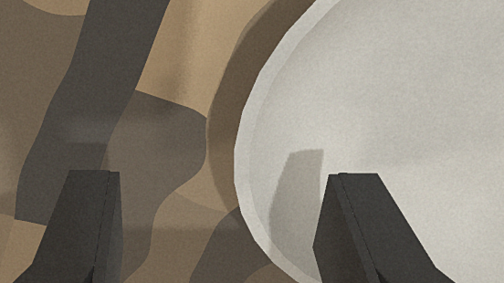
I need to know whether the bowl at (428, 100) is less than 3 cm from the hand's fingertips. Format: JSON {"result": false}
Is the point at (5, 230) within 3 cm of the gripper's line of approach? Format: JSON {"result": false}
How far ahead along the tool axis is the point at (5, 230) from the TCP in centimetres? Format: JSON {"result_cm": 2.2}
